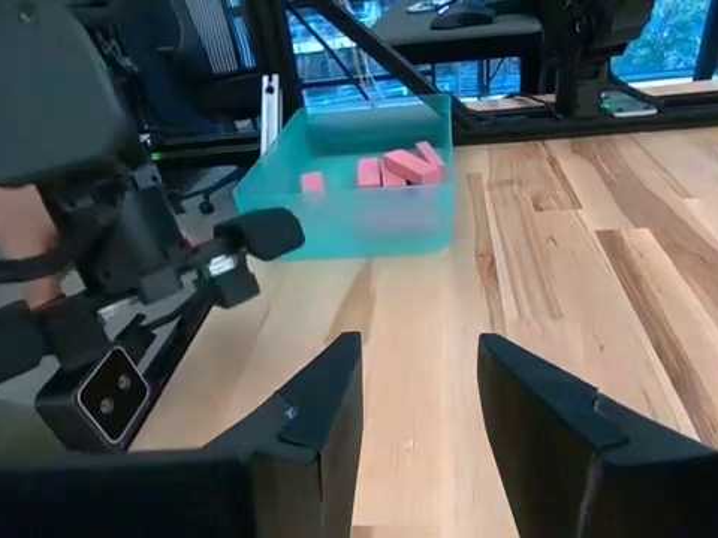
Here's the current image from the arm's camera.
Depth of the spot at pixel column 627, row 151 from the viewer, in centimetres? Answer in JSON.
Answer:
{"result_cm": 52.6}
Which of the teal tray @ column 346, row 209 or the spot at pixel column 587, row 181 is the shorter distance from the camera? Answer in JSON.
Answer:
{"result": "teal tray @ column 346, row 209"}
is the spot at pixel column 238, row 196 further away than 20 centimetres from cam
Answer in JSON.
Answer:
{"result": true}
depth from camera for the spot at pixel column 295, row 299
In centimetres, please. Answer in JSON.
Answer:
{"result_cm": 38.9}
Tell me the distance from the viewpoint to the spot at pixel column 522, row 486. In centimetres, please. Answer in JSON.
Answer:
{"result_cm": 8.1}
